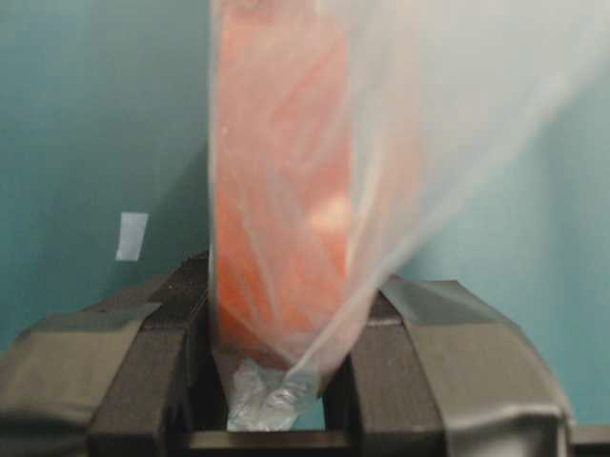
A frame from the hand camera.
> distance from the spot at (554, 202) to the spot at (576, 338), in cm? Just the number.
3.8
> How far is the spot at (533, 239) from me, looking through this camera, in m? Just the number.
0.167
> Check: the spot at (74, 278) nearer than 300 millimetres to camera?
Yes.
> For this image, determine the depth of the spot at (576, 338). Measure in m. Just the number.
0.164
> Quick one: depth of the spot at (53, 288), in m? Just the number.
0.151
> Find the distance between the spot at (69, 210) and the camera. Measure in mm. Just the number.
152
